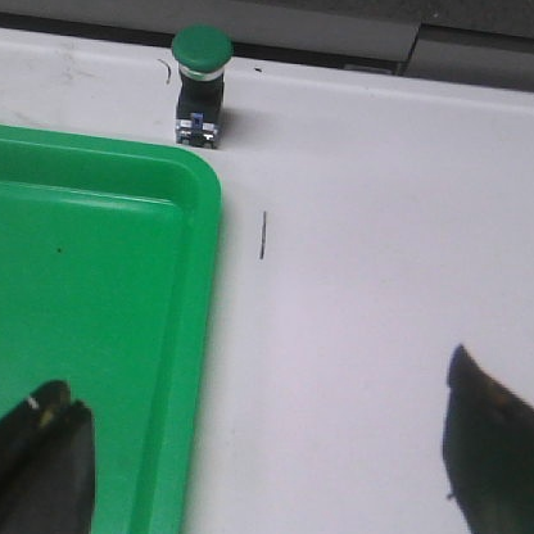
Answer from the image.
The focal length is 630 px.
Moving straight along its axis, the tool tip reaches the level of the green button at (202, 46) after 12.3 in.
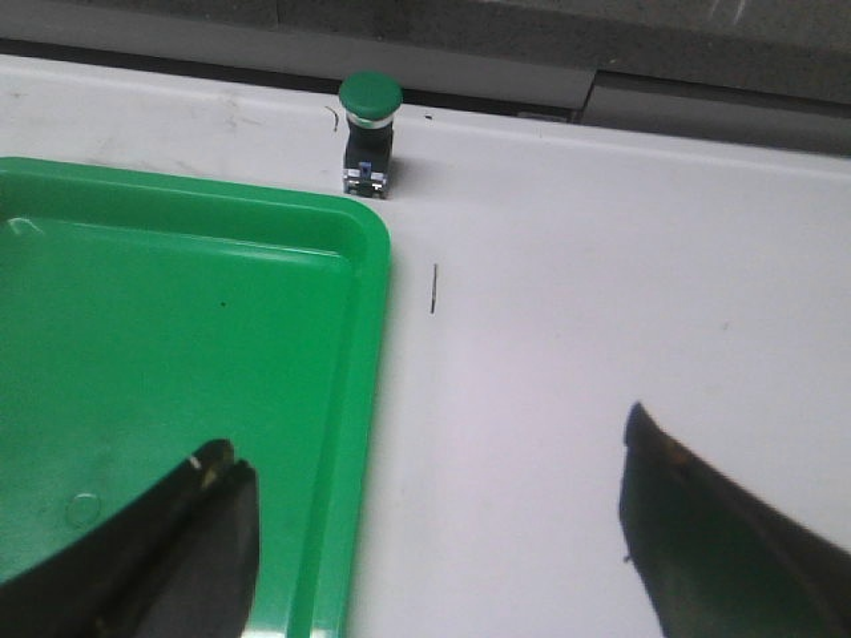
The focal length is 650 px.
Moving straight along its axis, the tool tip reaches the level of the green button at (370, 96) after 12.3 in.
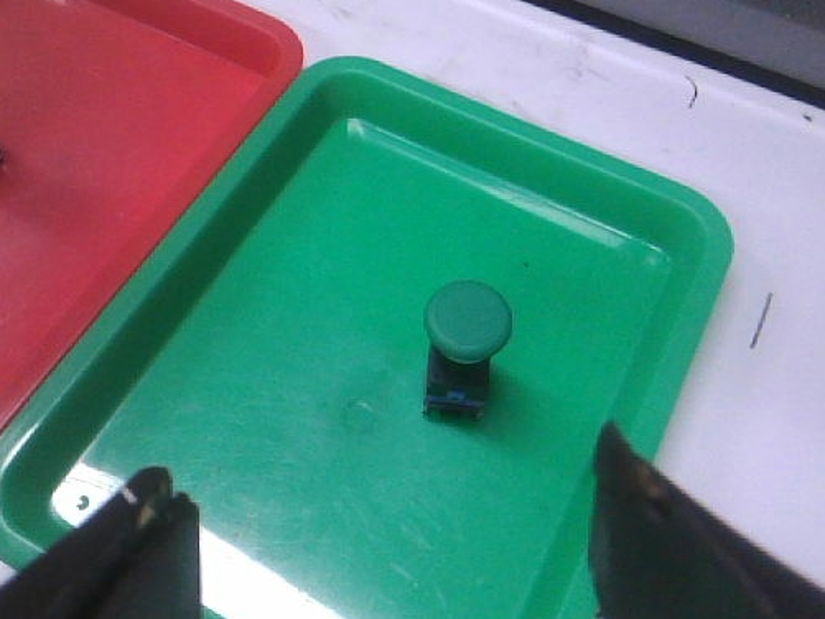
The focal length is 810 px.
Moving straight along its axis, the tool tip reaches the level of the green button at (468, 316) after 8.7 in.
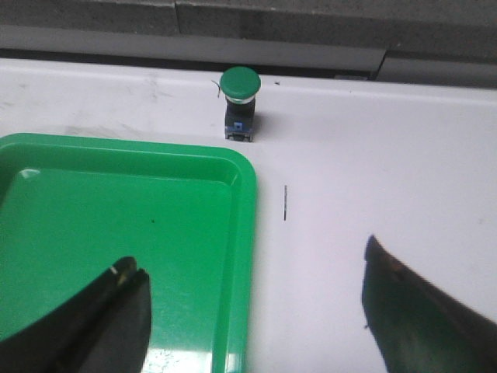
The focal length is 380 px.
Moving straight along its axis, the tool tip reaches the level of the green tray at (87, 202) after 9.3 in.
